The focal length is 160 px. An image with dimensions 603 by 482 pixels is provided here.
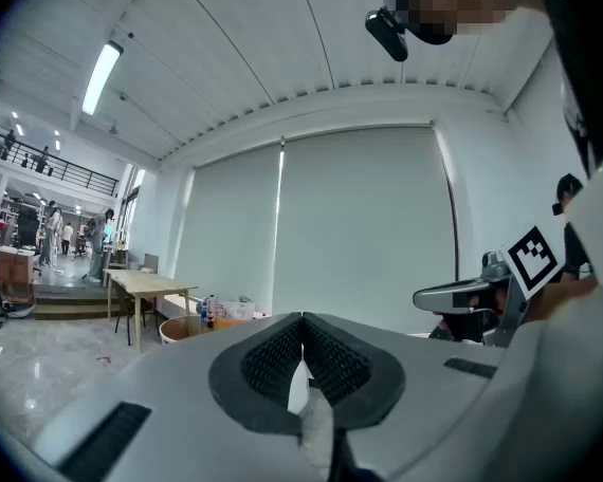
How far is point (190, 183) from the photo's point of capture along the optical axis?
7.381ft

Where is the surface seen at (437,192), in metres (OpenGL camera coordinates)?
(1.227, 0.424, -1.156)

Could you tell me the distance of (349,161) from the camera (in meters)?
1.455

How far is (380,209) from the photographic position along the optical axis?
51.79 inches

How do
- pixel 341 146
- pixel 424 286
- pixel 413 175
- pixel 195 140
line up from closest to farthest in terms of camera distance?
pixel 424 286, pixel 413 175, pixel 341 146, pixel 195 140

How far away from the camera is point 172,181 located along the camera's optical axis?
219.1 cm

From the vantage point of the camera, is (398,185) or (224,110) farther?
(224,110)

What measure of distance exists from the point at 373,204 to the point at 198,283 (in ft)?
7.619

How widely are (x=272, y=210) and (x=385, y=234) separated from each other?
44.77 inches

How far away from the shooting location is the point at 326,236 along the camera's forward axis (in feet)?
4.732

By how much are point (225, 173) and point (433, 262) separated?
8.488 ft

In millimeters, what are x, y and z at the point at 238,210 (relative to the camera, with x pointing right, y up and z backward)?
(-760, 361, -1837)

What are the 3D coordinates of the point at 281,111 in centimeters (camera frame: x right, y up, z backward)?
(-21.7, 144.2, -147.2)

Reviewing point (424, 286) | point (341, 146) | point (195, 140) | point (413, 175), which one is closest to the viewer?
point (424, 286)

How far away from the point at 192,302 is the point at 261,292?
1.219 metres

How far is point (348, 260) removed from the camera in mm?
1354

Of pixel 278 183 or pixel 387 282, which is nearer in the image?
pixel 387 282

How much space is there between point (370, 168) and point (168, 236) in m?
2.806

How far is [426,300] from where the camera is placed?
0.153 metres

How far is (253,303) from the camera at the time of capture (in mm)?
1652

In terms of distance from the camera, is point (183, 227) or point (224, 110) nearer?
point (224, 110)

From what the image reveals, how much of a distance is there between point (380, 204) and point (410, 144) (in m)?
0.759

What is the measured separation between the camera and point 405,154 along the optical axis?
1280 millimetres
